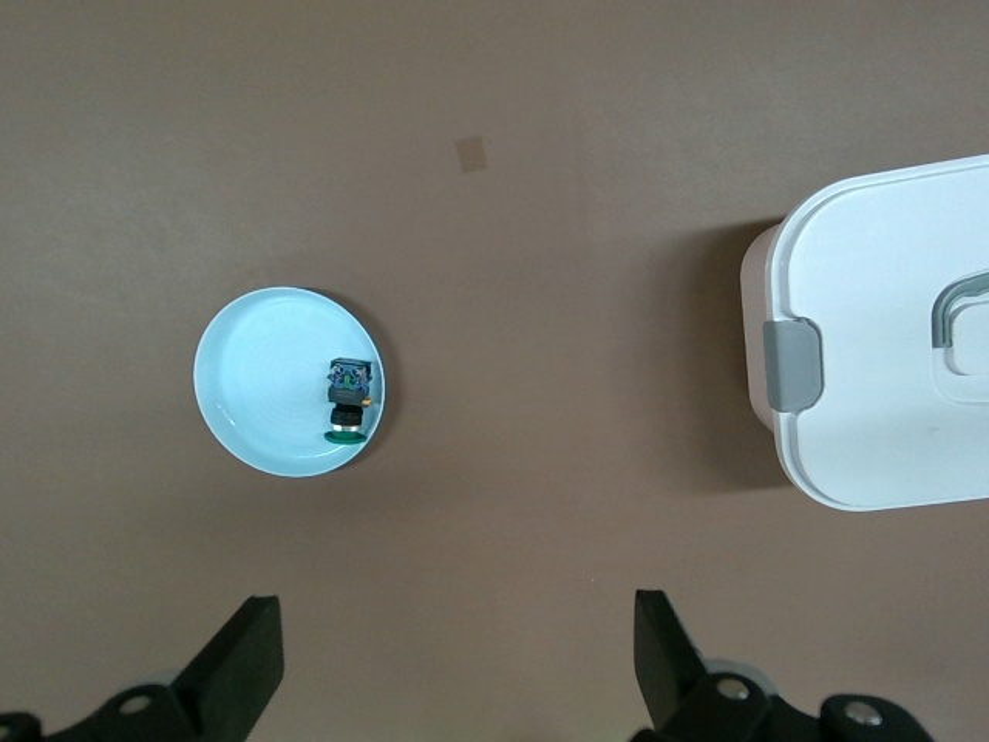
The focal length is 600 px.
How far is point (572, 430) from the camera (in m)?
0.584
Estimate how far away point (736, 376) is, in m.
0.567
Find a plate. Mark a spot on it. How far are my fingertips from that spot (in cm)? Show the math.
Where the fingertips would meet: at (461, 604), depth ≈ 16.4 cm
Plate: at (266, 351), depth ≈ 58.3 cm
Ahead = object depth - fingertip depth = 58.3 - 16.4 = 41.9 cm
Right of the fingertips ≈ -21.7 cm
Down from the fingertips ≈ -8.8 cm
Straight-line distance = √(ahead² + right² + down²) = √(41.9² + (-21.7)² + (-8.8)²) = 48.0 cm
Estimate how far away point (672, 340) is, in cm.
56.3
